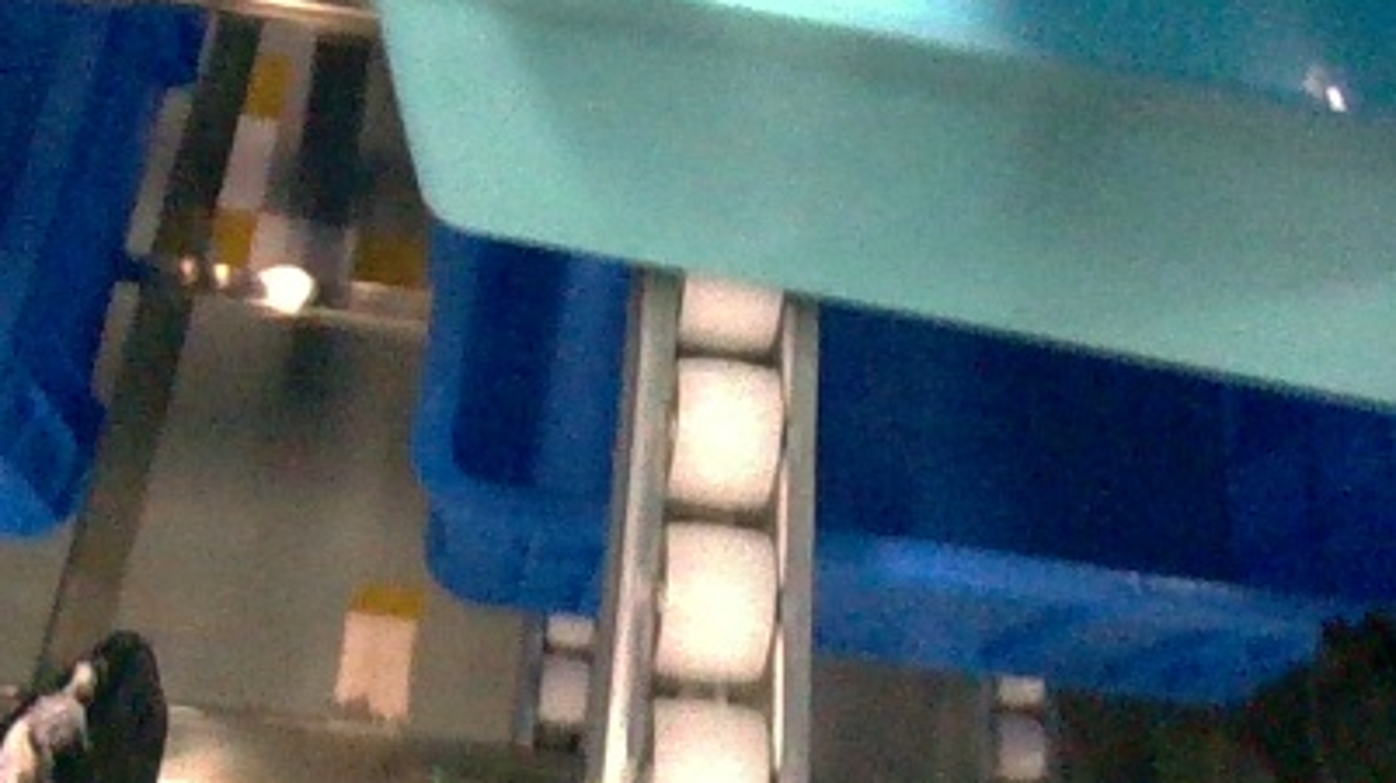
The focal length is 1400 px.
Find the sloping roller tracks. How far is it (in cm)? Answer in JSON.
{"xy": [711, 666], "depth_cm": 27.0}
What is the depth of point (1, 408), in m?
0.53
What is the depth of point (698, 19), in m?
0.20
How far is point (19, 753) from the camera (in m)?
0.08
